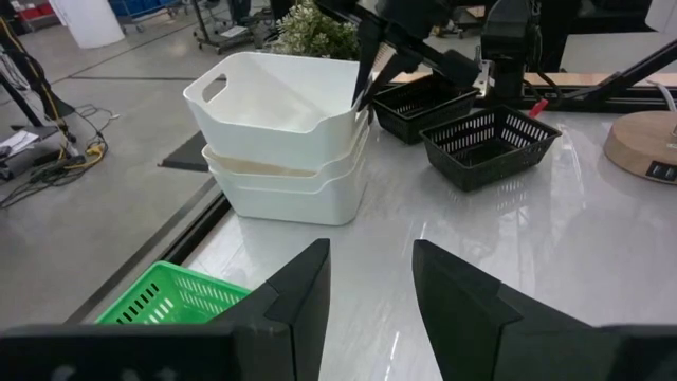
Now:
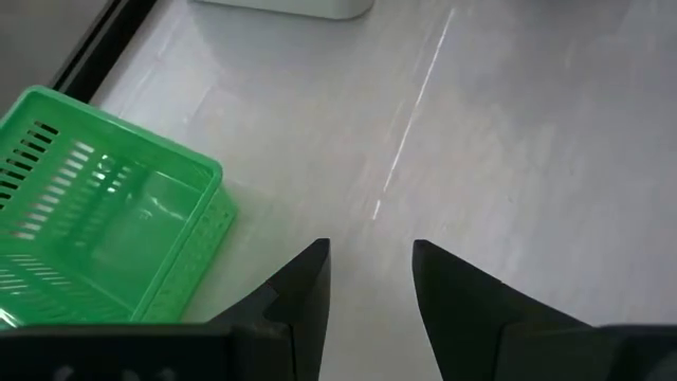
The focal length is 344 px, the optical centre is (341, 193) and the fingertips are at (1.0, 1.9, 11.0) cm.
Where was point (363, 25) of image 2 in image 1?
[352, 228]
